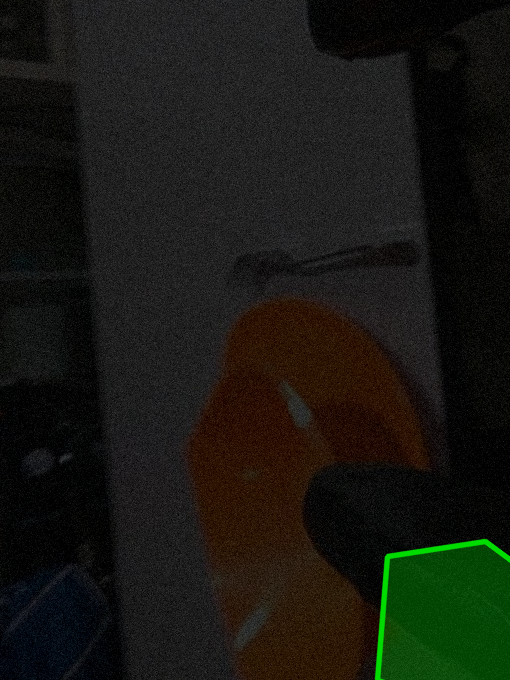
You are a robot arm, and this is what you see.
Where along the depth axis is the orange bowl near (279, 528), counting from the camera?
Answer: 386 millimeters.
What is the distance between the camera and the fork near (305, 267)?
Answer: 361 millimeters.
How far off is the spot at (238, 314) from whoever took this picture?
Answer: 445 millimeters.
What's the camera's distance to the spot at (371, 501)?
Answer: 84 millimeters.
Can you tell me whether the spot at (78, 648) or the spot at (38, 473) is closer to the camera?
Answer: The spot at (78, 648).
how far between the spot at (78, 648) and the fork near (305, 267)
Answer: 825 millimeters.
